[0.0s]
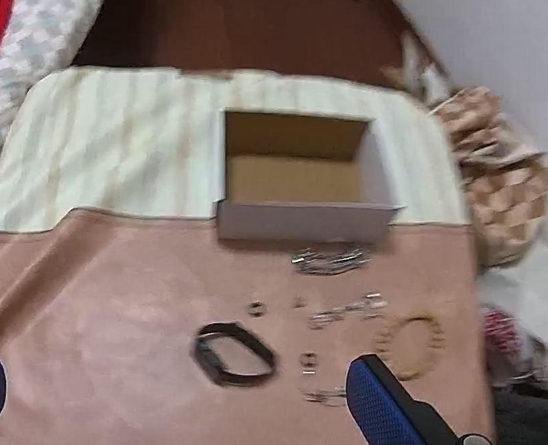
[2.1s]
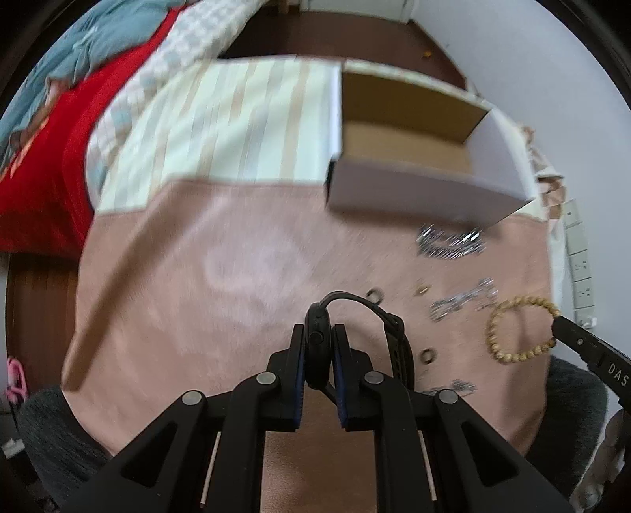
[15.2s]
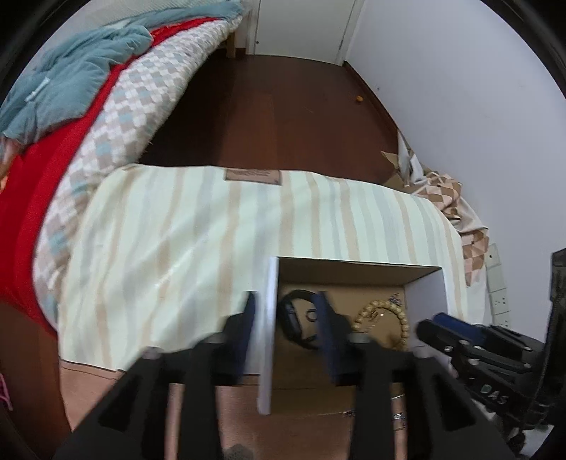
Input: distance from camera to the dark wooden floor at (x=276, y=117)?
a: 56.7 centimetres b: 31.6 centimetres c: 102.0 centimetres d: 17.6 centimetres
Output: c
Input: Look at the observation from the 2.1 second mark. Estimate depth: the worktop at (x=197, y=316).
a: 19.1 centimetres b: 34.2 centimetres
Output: a
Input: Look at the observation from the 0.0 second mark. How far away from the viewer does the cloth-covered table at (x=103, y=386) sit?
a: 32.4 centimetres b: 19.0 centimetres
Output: a
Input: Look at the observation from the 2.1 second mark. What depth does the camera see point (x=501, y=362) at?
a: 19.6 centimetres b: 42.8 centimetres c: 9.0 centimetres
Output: a
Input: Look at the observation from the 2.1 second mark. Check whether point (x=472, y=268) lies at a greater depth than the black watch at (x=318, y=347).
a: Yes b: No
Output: a
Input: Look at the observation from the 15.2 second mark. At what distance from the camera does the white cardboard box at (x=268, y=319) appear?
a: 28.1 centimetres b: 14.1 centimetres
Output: b
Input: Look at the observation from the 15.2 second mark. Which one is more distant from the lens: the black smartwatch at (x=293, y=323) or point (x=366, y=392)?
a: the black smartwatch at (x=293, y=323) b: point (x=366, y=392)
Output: a
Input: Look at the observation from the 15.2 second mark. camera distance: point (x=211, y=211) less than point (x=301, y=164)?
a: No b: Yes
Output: b
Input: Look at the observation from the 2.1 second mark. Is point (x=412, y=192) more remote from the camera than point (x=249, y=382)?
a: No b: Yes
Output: b
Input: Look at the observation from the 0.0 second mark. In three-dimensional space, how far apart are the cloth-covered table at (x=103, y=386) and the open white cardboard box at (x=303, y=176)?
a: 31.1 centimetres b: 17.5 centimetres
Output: a
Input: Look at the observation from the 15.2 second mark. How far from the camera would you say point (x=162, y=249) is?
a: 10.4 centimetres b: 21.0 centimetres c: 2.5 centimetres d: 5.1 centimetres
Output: b
